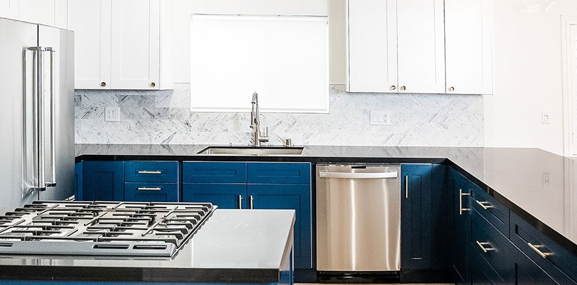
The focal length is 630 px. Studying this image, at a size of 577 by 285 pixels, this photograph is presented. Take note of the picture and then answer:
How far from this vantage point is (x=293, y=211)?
2204 millimetres

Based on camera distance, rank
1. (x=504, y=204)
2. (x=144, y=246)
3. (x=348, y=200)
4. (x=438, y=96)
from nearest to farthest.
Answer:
(x=144, y=246), (x=504, y=204), (x=348, y=200), (x=438, y=96)

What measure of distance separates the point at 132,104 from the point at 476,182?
9.03ft

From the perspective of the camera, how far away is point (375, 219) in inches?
165

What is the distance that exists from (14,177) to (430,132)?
3.15m

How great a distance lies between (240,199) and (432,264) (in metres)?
1.37

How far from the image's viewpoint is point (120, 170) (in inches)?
166

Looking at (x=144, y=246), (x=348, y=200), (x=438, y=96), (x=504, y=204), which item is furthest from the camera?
(x=438, y=96)

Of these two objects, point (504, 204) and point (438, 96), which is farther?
point (438, 96)

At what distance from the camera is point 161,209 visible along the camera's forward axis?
211 cm

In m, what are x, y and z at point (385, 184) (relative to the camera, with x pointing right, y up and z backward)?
(0.64, -0.28, -4.18)

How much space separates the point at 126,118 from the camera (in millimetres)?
4883

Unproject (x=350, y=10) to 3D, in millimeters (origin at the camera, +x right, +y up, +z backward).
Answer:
(448, 948, -4574)

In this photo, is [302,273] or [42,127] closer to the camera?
[42,127]

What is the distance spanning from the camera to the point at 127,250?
152 cm

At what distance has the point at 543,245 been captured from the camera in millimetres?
2218

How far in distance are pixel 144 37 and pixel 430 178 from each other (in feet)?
7.28

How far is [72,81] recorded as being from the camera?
3525 millimetres

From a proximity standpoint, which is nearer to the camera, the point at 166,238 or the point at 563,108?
the point at 166,238

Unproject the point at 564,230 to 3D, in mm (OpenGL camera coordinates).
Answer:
(856, -274, -1988)

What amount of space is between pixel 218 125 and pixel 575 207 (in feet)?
9.89

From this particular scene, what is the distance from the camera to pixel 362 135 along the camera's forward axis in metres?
4.93

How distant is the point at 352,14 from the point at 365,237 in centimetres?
160
